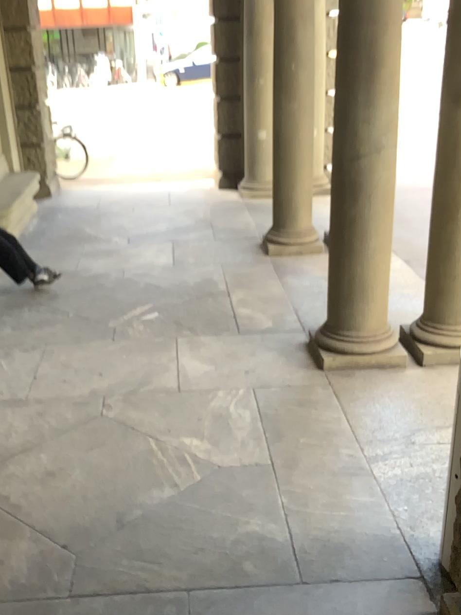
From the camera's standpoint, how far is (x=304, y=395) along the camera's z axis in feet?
16.1

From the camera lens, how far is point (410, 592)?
317 centimetres

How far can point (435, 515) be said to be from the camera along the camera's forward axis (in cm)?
368

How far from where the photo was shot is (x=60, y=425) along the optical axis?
4.62 metres

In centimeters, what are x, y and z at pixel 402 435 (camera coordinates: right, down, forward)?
(98, 73, 442)

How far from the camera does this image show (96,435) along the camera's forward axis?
4.49 meters

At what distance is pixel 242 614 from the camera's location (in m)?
3.07

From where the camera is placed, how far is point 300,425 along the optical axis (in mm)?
4565

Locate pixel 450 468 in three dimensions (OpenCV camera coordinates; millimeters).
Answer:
(925, 679, 3283)

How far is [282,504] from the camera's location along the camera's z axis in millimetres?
3804

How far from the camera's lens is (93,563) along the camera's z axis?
11.1ft

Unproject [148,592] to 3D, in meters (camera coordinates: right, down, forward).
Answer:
(-0.35, 1.20, 3.21)
